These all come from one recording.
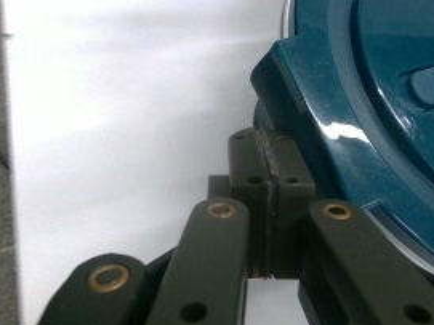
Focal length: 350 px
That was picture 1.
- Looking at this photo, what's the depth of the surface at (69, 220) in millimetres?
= 129
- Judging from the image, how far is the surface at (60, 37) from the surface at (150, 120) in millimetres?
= 53
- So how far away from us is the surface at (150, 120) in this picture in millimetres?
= 148
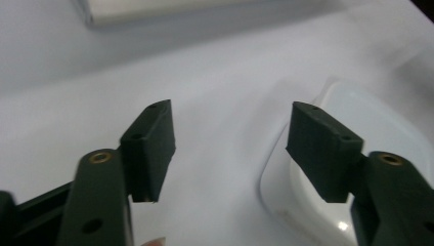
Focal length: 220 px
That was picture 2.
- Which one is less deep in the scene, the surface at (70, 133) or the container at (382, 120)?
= surface at (70, 133)
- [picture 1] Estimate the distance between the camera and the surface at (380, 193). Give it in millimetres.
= 95
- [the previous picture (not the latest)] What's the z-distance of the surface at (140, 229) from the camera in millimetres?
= 132
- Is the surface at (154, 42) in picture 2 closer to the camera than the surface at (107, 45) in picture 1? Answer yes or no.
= No
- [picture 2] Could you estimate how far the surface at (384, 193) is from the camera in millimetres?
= 58
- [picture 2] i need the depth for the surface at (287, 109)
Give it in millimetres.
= 237
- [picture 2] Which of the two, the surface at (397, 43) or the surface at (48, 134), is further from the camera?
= surface at (397, 43)
